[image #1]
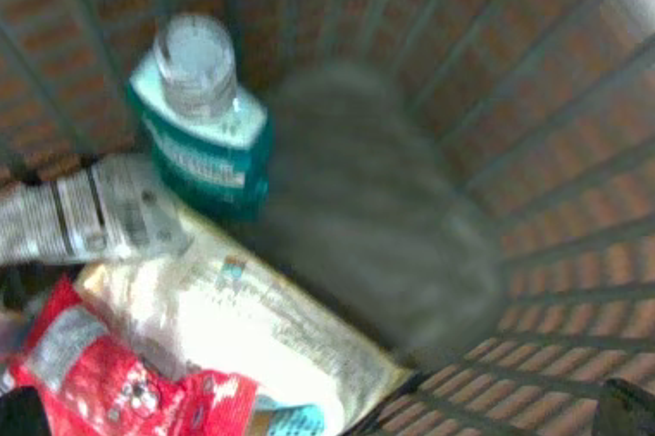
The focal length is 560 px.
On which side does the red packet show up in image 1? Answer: left
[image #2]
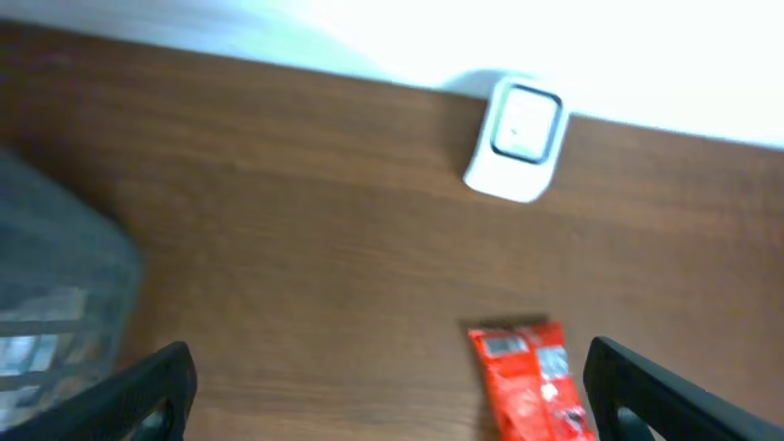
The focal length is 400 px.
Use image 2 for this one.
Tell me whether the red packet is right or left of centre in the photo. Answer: right
